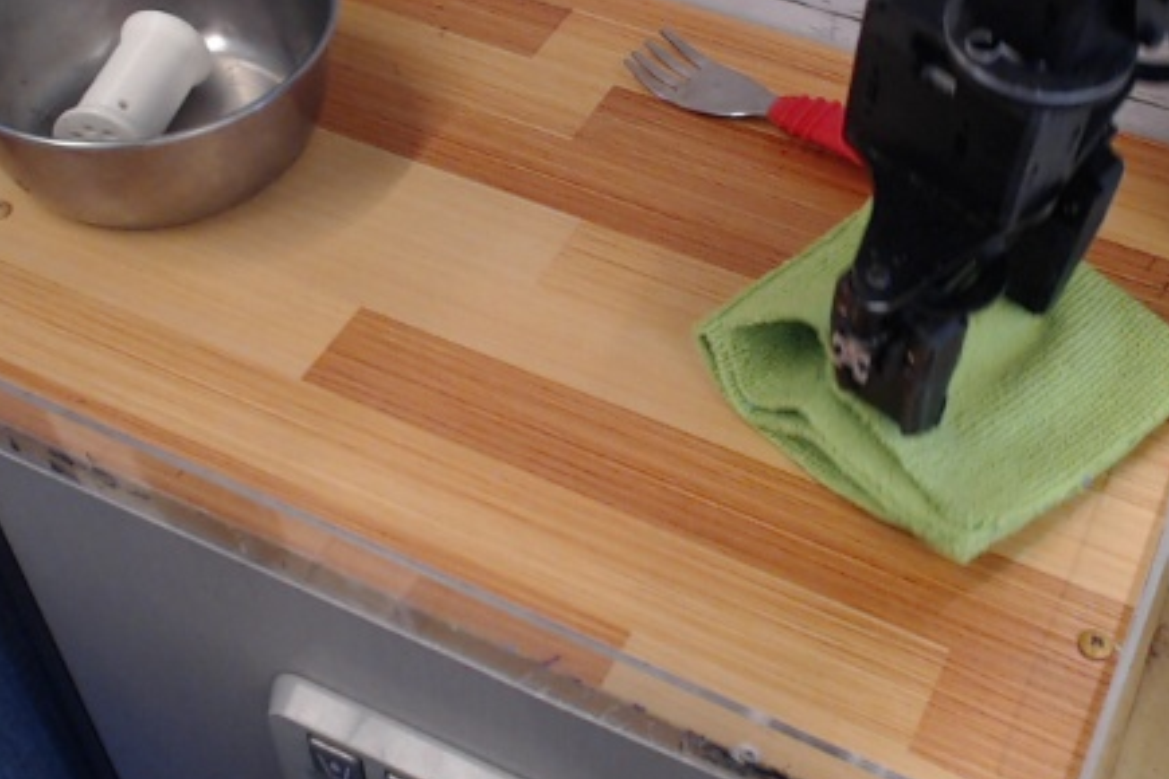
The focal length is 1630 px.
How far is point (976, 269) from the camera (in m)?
0.387
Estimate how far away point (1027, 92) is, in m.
0.328
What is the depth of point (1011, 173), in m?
0.350
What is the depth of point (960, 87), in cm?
34.6
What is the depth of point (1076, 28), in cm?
31.7
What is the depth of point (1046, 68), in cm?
32.7
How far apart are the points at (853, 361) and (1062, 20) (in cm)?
9.2
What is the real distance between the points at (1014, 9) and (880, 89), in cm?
4.5
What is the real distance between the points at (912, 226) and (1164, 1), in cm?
7.6
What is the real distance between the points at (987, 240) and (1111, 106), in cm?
5.6
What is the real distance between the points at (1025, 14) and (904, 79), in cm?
3.8
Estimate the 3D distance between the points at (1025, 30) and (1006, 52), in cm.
0.8
